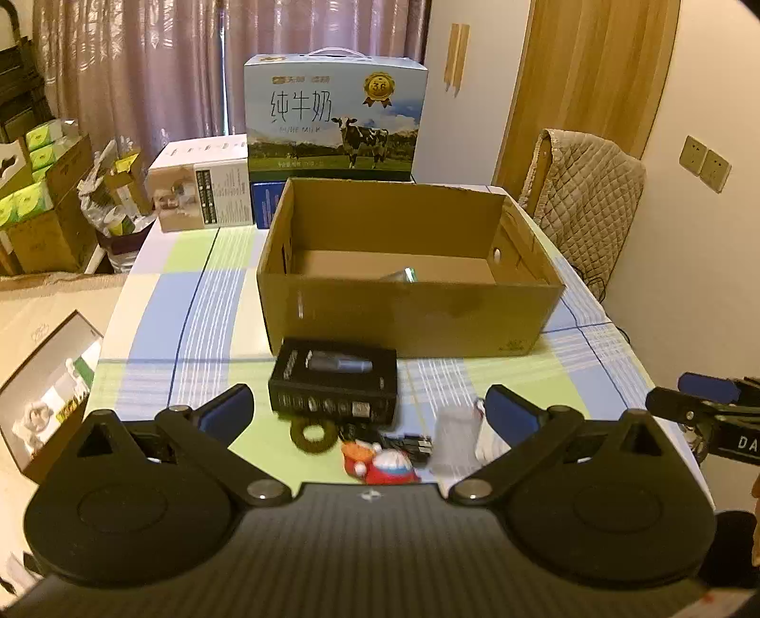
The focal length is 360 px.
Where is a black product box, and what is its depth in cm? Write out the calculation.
Pixel: (341, 382)
Endpoints: (272, 373), (396, 390)
Span in pixels = sqrt((396 - 272)^2 + (390 - 373)^2) = 125 px
True span ≈ 12.4 cm
Depth = focal length * true span / span in pixels = 360 * 12.4 / 125 = 35.7 cm
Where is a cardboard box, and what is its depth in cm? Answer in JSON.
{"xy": [484, 294], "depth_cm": 35.7}
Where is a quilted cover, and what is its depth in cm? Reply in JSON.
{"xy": [592, 189], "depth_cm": 78.2}
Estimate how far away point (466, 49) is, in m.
0.848
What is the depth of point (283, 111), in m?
0.464
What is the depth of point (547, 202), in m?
0.790
